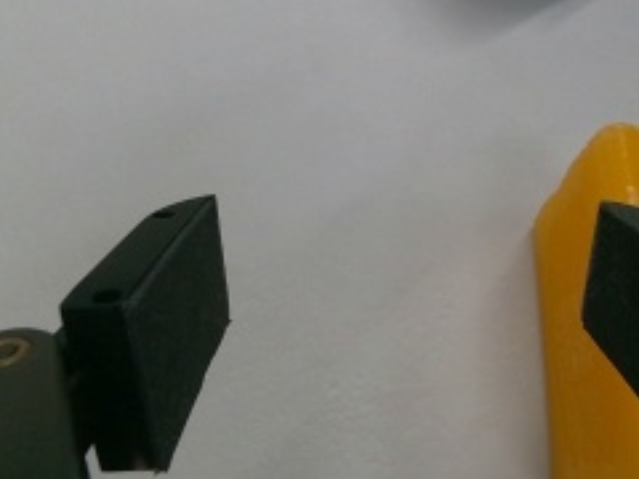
distance the surface at (552, 131) to the orange block at (589, 411)	12.7 centimeters.
distance the surface at (65, 419) to the surface at (75, 150)	18.8 centimeters.
distance the surface at (51, 240) to the surface at (251, 451)	10.4 centimeters.
